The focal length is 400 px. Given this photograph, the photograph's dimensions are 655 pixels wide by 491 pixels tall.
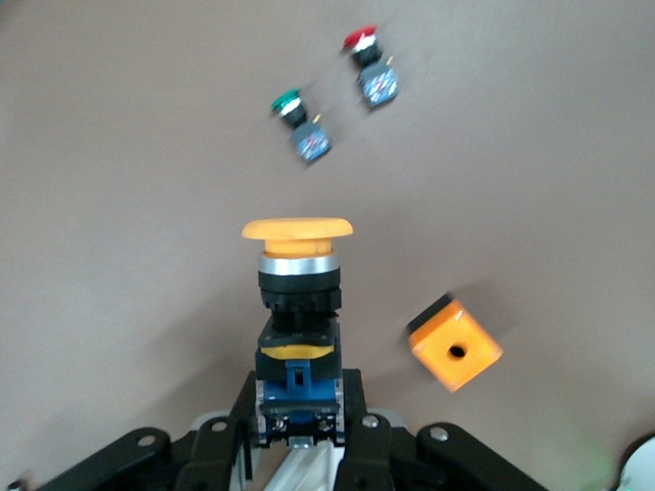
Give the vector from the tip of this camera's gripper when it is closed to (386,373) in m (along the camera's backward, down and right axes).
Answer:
(-0.383, 0.116, 0.089)

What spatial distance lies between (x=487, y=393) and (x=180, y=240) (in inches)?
18.32

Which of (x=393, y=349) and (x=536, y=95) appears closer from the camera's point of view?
(x=536, y=95)

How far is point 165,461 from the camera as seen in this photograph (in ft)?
0.354

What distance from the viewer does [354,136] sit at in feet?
1.550

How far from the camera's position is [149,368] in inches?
22.43

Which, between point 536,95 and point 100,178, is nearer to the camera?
point 536,95

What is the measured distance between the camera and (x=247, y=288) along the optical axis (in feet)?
1.737

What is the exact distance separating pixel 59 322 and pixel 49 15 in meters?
0.397

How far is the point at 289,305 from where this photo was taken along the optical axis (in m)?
0.127

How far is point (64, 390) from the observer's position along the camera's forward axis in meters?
0.590

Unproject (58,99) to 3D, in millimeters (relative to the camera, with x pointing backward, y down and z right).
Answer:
(-484, -182, -334)

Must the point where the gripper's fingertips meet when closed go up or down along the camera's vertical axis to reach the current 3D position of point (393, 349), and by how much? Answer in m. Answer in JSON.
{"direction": "down", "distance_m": 0.079}

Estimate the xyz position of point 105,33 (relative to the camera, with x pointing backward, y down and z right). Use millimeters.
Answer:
(-461, -252, -263)

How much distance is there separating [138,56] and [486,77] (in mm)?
406

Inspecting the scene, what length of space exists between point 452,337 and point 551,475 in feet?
1.017

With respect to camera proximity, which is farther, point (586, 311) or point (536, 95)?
point (586, 311)

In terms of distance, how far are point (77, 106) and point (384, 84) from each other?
375 mm

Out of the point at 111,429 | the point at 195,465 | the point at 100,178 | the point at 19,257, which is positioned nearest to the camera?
the point at 195,465

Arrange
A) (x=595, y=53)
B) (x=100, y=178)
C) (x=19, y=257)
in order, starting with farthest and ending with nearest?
1. (x=19, y=257)
2. (x=100, y=178)
3. (x=595, y=53)

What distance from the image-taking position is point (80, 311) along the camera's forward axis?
0.554 m

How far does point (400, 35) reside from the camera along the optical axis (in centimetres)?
44.1

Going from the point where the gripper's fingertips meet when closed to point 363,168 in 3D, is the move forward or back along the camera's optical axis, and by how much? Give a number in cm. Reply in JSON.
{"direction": "forward", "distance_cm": 31.7}

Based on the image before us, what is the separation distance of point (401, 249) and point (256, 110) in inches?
9.65

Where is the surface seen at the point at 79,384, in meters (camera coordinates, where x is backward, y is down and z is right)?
(-0.585, 0.205, -0.374)

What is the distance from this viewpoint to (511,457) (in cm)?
56.8

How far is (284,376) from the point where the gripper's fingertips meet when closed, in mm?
43
